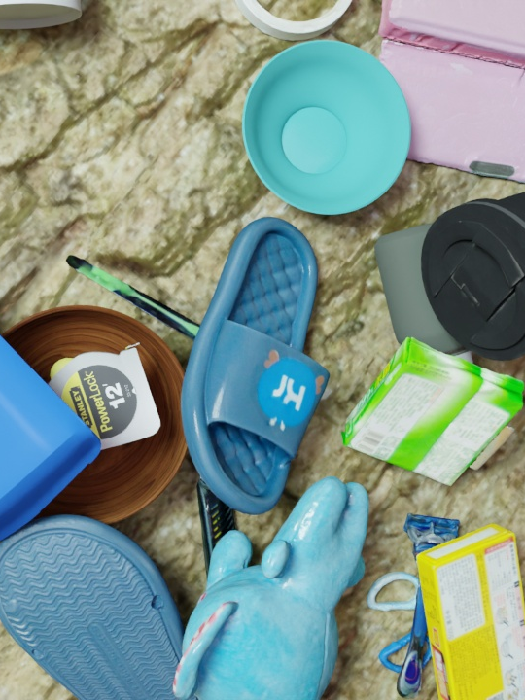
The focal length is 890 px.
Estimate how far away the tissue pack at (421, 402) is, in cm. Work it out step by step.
Edges: (369, 387), (497, 437)
True size across the view ≈ 9.9 cm
Size in pixels = √((497 - 369)² + (437 - 387)²) = 137 px
Depth = focal length · true size / size in pixels = 890 · 9.9 / 137 = 64.3 cm
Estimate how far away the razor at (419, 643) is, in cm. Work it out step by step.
Edges: (432, 516), (409, 697)
True size across the view ≈ 13.8 cm
Size in pixels = √((432 - 409)² + (697 - 516)²) = 182 px
Depth = focal length · true size / size in pixels = 890 · 13.8 / 182 = 67.5 cm
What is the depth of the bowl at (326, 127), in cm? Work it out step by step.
Edges: (326, 39), (326, 215)
True size across the view ≈ 12.8 cm
Size in pixels = 215 - 39 = 176 px
Depth = focal length · true size / size in pixels = 890 · 12.8 / 176 = 64.7 cm
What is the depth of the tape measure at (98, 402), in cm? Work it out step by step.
Edges: (89, 351), (118, 446)
True size across the view ≈ 6.4 cm
Size in pixels = √((118 - 89)² + (446 - 351)²) = 99 px
Depth = focal length · true size / size in pixels = 890 · 6.4 / 99 = 57.5 cm
